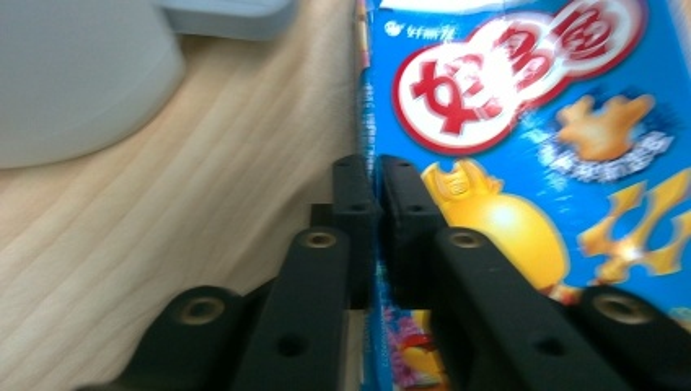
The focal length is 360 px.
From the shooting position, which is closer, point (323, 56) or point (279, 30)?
point (279, 30)

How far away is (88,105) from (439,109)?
0.104 meters

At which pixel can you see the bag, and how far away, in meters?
[528,123], 0.123 meters

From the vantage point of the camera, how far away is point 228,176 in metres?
0.116

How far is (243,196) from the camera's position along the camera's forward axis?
11.5 centimetres

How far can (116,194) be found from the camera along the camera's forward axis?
0.111 metres

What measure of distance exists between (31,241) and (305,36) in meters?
0.111

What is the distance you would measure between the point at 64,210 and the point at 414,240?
0.106 meters

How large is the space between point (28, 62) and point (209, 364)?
0.074m

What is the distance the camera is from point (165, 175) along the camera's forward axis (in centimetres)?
11.4

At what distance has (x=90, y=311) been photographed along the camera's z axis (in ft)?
0.335

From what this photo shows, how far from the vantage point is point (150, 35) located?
92 millimetres

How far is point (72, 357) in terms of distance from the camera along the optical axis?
9.9 centimetres

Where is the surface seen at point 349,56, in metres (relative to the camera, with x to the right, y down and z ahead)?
(0.001, -0.052, 0.131)

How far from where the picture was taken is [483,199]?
0.373 feet

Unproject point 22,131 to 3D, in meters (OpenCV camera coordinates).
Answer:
(-0.084, -0.017, 0.091)

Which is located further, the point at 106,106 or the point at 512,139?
the point at 512,139

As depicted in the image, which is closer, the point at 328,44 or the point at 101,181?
the point at 101,181
